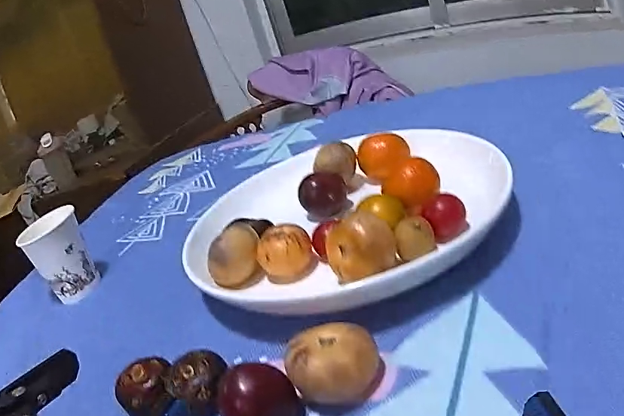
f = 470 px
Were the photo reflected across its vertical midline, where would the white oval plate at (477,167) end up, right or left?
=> left
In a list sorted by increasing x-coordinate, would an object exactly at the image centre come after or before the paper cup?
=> after
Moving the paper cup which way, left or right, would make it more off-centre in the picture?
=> left
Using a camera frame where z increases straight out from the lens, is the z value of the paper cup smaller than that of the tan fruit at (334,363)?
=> no
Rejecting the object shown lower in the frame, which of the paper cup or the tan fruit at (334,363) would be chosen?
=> the paper cup
